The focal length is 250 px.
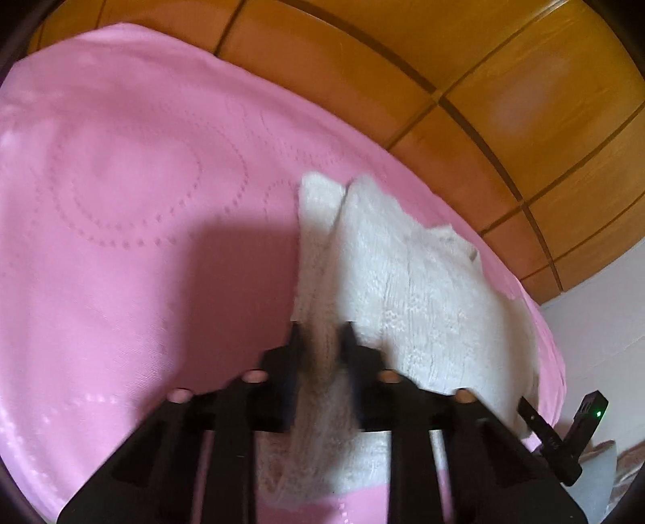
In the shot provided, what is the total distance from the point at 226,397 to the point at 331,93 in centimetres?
46.9

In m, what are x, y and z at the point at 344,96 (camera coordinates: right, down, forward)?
(0.036, -0.309, 0.372)

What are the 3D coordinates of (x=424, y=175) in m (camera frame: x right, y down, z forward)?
(0.221, -0.204, 0.491)

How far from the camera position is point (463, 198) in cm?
52.1

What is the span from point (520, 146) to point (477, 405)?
574 mm

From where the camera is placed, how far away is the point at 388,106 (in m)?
0.379

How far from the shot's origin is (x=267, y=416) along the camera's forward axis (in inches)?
2.60

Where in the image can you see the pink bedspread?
[121, 242]

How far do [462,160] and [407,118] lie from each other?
157mm

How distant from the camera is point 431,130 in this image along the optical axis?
40.2 cm

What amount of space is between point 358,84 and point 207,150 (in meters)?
0.329

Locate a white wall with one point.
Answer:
[605, 323]

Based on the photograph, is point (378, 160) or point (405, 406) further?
point (378, 160)

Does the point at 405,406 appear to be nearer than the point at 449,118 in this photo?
Yes

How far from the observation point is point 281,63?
32.3 centimetres

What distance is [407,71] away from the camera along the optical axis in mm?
313

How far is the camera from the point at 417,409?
2.52 inches

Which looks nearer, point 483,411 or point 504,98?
point 483,411

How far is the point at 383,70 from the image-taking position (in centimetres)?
31.9
